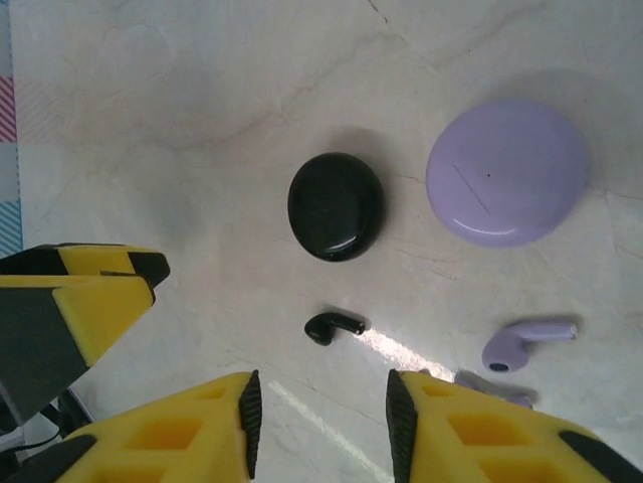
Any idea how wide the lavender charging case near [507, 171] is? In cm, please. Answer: ~4.9 cm
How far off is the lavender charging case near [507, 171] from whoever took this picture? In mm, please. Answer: ~123 mm
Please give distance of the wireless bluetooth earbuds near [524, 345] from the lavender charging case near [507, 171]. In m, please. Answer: ~0.067 m
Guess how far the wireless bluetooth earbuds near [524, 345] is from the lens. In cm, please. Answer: ~14.6 cm
